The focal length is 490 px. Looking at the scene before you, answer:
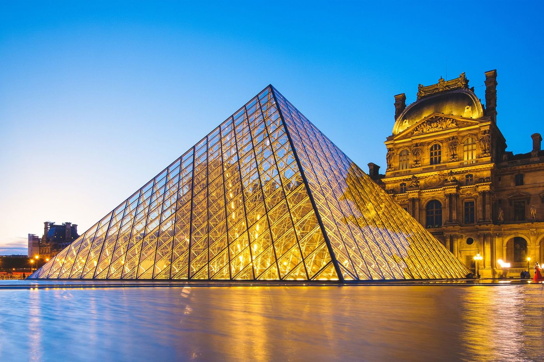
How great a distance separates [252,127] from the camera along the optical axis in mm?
26359

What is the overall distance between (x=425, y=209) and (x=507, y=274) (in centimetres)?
1023

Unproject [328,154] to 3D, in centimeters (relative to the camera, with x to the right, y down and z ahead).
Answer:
(315, -150, 2719)

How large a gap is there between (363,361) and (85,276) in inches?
944

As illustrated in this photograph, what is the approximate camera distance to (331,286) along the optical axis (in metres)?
13.4

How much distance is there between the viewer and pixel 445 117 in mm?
50406

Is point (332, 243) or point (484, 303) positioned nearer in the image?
point (484, 303)

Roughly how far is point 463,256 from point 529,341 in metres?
47.5

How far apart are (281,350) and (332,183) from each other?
2035 cm

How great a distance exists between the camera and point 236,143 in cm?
2606

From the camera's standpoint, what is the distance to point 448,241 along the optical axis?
47219 millimetres

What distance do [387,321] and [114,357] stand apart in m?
2.72

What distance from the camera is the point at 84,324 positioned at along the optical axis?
4004 millimetres

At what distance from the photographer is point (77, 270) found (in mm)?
25234

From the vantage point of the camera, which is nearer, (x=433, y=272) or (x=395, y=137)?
(x=433, y=272)

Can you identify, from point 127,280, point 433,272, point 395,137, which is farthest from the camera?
point 395,137

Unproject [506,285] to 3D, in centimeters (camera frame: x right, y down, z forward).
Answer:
(909, 404, 1889)

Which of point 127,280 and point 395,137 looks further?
point 395,137

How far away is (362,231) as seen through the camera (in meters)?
21.1

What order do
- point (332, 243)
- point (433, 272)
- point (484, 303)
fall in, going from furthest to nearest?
point (433, 272)
point (332, 243)
point (484, 303)

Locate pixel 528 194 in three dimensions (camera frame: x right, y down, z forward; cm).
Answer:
(2466, 129, 4691)

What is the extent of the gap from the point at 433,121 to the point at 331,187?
108ft

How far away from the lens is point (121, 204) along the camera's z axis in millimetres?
27734
